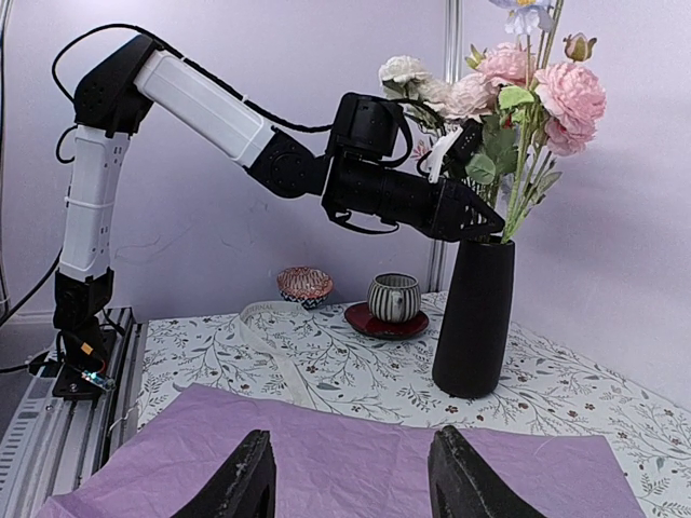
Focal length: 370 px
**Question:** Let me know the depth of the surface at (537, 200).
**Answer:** The surface at (537, 200) sits about 38.2 centimeters away.

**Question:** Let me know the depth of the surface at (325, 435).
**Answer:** The surface at (325, 435) sits about 37.6 centimeters away.

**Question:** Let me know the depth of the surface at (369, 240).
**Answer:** The surface at (369, 240) sits about 85.4 centimeters away.

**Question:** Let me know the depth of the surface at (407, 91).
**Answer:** The surface at (407, 91) sits about 45.2 centimeters away.

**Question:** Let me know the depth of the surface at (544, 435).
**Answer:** The surface at (544, 435) sits about 37.1 centimeters away.

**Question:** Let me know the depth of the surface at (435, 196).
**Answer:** The surface at (435, 196) sits about 36.7 centimeters away.

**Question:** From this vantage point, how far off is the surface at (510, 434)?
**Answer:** The surface at (510, 434) sits about 37.6 centimeters away.

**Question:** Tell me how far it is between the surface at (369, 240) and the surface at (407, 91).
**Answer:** Roughly 44.2 centimeters in a straight line.

